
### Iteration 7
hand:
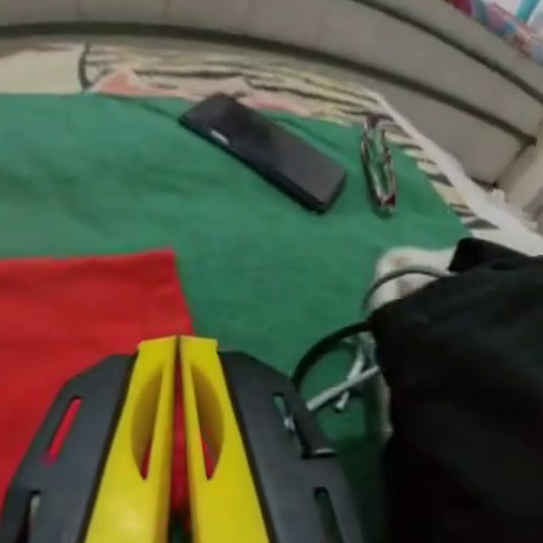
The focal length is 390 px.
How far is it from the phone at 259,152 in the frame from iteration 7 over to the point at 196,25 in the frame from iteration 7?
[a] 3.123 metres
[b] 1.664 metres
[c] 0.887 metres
c

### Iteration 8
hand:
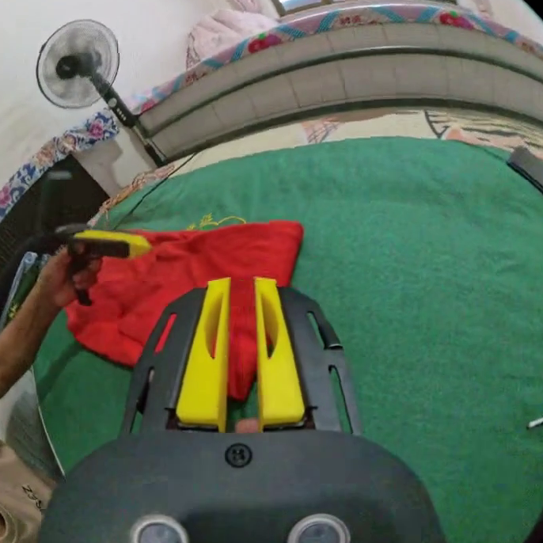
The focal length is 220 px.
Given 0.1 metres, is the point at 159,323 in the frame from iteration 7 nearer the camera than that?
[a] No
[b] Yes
a
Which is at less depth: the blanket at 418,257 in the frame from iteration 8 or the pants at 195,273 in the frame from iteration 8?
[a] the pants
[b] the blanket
b
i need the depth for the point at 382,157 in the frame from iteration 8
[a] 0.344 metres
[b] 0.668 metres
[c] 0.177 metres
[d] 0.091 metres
a
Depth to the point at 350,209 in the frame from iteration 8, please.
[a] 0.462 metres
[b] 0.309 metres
b
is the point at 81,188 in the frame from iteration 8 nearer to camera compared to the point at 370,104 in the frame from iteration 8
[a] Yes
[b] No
b
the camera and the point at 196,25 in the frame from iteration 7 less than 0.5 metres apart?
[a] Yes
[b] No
b
